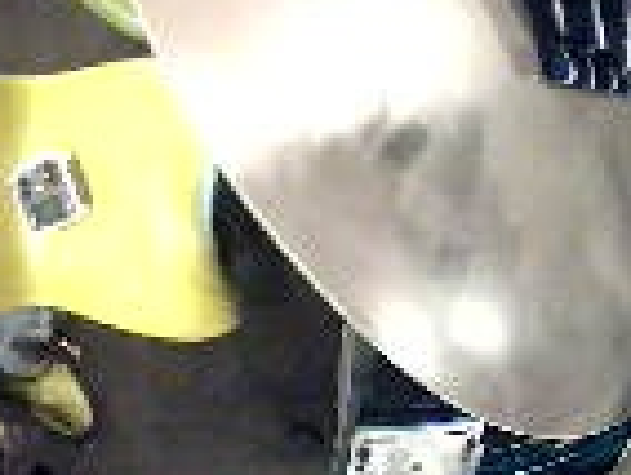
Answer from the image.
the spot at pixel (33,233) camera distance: 509 mm.
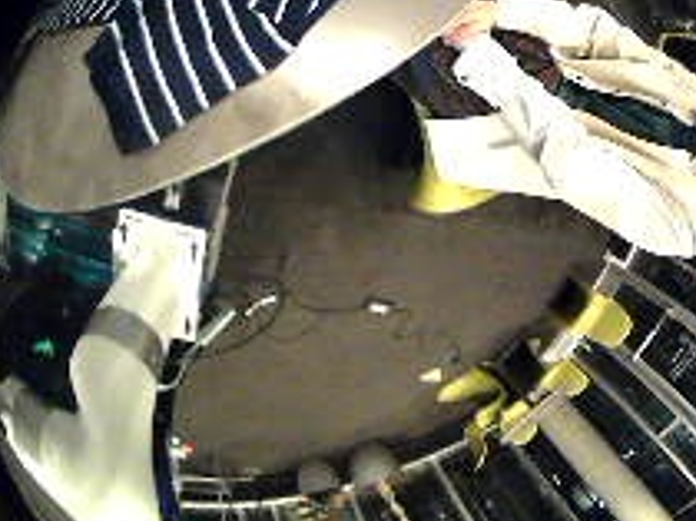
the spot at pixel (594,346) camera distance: 2285 mm.
